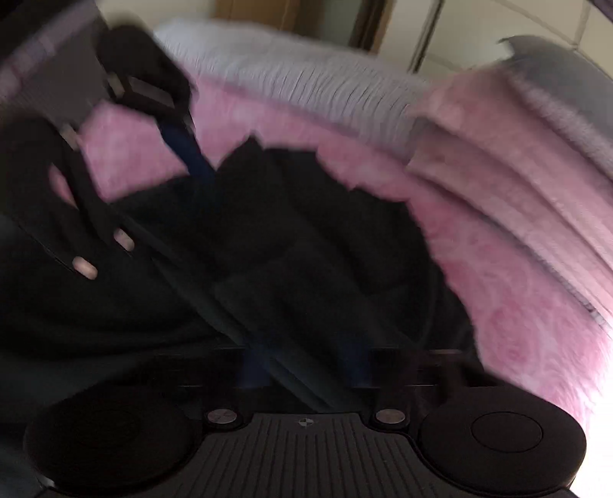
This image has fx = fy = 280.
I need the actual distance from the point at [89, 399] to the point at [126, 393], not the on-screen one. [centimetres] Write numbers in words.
One centimetre
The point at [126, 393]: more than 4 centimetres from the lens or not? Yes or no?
Yes
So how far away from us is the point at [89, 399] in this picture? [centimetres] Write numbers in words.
Five centimetres
